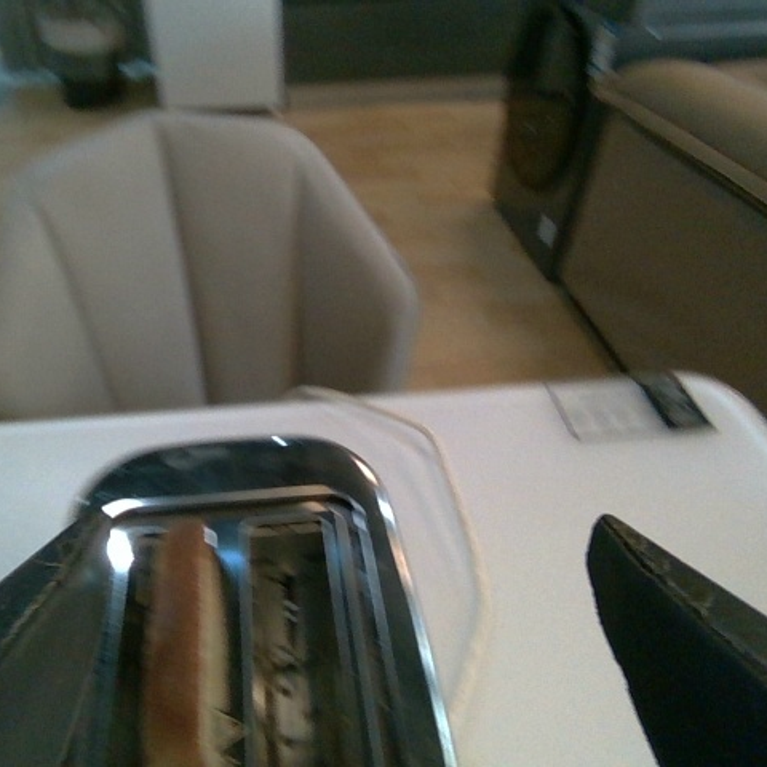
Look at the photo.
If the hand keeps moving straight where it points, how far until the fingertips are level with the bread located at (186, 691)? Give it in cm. Roughly 5.5 centimetres ahead of the tips.
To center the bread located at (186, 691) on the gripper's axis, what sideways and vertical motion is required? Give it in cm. Move 4.4 centimetres to the left and 12.0 centimetres down.
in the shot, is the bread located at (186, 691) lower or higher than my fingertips The bread located at (186, 691) is lower in the shot.
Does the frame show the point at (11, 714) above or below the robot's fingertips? The point at (11, 714) appears below the robot's fingertips in the frame.
